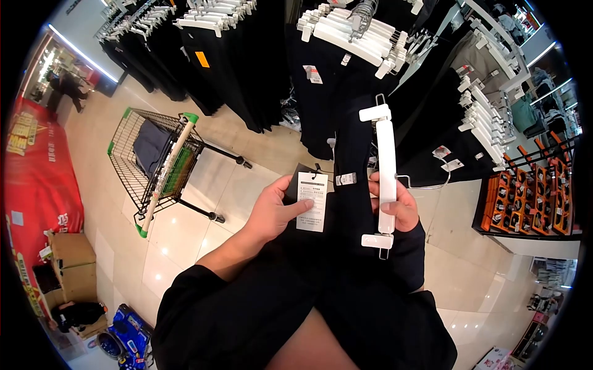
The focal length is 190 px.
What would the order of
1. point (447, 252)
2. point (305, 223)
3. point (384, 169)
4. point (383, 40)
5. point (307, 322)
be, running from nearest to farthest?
point (307, 322)
point (384, 169)
point (305, 223)
point (383, 40)
point (447, 252)

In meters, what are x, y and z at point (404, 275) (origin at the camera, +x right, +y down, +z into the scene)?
(0.221, 0.195, 0.315)

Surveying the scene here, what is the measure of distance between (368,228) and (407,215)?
8.0cm

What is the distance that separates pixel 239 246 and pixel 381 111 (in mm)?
360

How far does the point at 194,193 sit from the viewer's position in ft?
4.726

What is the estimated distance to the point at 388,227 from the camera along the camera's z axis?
30.2 centimetres

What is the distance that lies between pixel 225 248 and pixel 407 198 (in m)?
0.351

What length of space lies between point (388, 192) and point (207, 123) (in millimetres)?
1787

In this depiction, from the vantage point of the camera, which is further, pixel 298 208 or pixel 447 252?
pixel 447 252

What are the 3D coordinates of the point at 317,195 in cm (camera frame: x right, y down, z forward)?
(3.4, 2.3, 32.7)

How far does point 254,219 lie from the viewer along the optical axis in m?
0.323

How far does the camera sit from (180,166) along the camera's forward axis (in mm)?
934

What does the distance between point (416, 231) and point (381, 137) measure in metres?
0.187

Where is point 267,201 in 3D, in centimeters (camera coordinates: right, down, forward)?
(-5.1, 3.3, 32.2)

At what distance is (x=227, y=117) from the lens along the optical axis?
64.66 inches

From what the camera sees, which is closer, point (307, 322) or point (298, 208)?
point (307, 322)

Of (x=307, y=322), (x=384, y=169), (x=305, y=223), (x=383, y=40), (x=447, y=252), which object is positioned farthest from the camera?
(x=447, y=252)

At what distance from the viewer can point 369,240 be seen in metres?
0.327

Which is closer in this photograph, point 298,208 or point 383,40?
point 298,208

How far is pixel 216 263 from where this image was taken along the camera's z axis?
327mm

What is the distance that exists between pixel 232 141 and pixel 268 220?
146.1cm

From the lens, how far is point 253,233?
32.1 centimetres

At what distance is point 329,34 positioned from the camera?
393mm
